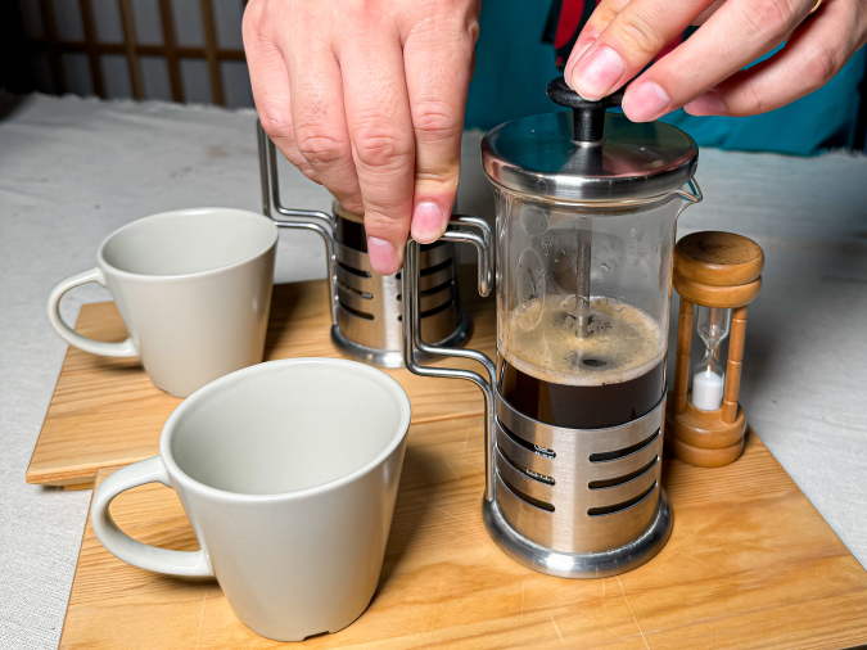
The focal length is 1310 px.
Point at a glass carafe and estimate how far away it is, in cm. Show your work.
Pixel: (572, 333)
Opposite edges: (568, 576), (579, 98)
Size in pixels = sqrt((579 - 568)^2 + (576 - 98)^2) = 478 px
Physical size: about 17.6 cm
Depth = focal length * physical size / size in pixels = 1310 * 17.6 / 478 = 48.2 cm
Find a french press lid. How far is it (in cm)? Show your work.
Pixel: (587, 154)
Opposite edges: (482, 149), (698, 159)
Size in pixels = sqrt((698 - 482)^2 + (159 - 149)^2) = 216 px
Physical size: about 7.3 cm
Depth = focal length * physical size / size in pixels = 1310 * 7.3 / 216 = 44.3 cm
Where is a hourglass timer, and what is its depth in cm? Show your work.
Pixel: (717, 317)
Opposite edges: (701, 466), (719, 233)
Size in pixels = sqrt((719 - 701)^2 + (466 - 233)^2) = 234 px
Physical size: about 9.8 cm
Depth = focal length * physical size / size in pixels = 1310 * 9.8 / 234 = 54.9 cm
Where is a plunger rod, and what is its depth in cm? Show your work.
Pixel: (582, 284)
Opposite edges: (581, 338), (583, 230)
Size in pixels = sqrt((583 - 581)^2 + (338 - 230)^2) = 108 px
Physical size: about 4.0 cm
Depth = focal length * physical size / size in pixels = 1310 * 4.0 / 108 = 48.5 cm
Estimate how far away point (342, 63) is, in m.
0.453
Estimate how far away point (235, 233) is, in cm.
64.9
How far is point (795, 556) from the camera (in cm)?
49.8
